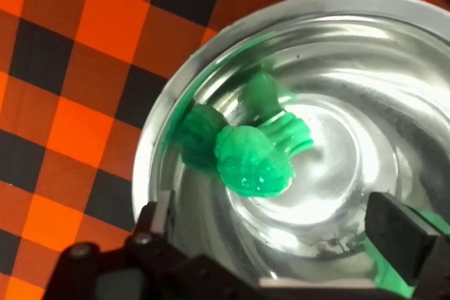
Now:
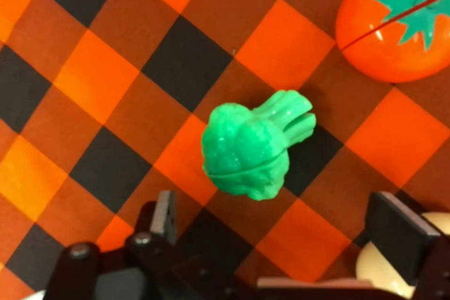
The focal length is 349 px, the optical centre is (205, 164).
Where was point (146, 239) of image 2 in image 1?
on the gripper
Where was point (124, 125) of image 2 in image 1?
out of view
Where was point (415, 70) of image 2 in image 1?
out of view
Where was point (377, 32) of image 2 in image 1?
out of view
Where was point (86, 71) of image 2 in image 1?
out of view
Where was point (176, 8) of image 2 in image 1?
out of view
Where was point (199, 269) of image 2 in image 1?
on the gripper
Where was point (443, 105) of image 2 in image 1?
out of view
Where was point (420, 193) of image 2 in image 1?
out of view
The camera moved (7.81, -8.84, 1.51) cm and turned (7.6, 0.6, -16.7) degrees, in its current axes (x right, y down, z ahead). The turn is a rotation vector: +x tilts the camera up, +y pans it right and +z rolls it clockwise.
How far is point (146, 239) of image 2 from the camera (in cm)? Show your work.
In image 1: it moves with the camera, so can't triangulate
Depth: about 11.4 cm
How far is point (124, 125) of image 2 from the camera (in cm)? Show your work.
In image 1: out of view, so can't triangulate
Depth: about 21.8 cm
